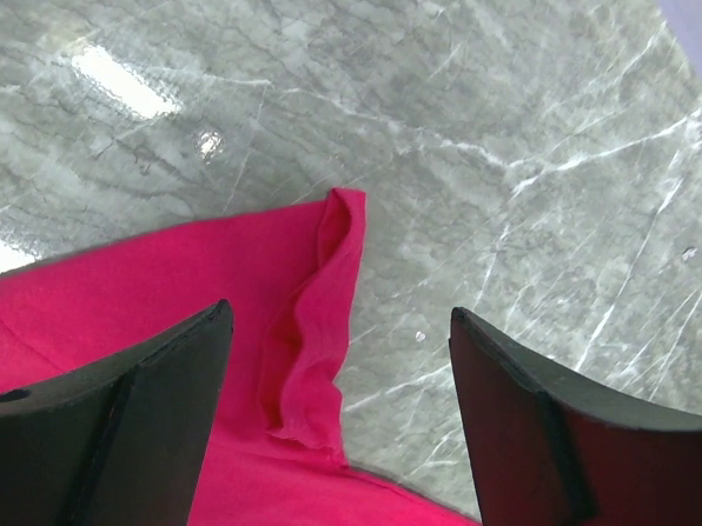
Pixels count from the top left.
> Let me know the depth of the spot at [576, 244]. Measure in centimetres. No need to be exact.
33 centimetres from the camera.
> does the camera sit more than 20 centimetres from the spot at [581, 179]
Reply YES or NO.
YES
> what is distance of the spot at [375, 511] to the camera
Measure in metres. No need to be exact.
It's roughly 0.31 metres from the lens.
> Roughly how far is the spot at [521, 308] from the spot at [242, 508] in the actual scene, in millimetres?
It's about 223 millimetres.
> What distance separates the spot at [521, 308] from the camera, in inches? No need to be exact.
Around 13 inches.
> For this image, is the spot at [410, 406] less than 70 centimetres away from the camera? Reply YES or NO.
YES
